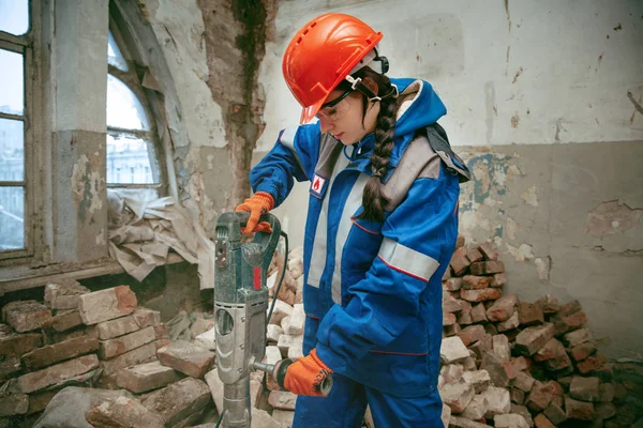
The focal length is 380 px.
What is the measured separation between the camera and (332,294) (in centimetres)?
137

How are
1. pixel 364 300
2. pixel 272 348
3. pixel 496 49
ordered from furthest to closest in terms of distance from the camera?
pixel 496 49
pixel 272 348
pixel 364 300

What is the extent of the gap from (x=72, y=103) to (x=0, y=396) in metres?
1.87

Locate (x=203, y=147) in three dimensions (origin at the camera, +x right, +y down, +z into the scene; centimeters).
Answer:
(-117, -66, 374)

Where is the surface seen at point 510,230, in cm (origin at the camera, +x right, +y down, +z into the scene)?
(155, 14, 310)

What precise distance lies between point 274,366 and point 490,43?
3.03 metres

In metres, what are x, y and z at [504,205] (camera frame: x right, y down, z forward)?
(1.50, -0.07, 3.11)

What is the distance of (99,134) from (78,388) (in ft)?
5.70

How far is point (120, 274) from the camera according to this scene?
9.81ft

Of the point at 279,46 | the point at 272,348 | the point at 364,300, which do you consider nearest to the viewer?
the point at 364,300

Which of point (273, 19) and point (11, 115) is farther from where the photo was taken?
point (273, 19)

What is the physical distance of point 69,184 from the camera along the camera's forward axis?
2.68 m

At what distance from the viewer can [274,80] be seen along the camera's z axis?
4.16 metres

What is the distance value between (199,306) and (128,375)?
135cm

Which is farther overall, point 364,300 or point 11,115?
point 11,115

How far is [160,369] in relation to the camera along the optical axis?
2.32 meters

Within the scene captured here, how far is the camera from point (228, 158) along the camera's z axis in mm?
4035

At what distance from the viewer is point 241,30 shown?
4.16 metres

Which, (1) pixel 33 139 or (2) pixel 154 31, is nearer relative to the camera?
(1) pixel 33 139

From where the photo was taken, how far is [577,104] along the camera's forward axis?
2.82 meters

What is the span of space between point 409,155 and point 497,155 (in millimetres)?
2222

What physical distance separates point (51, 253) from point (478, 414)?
309 centimetres

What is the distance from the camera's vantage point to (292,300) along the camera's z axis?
3326mm
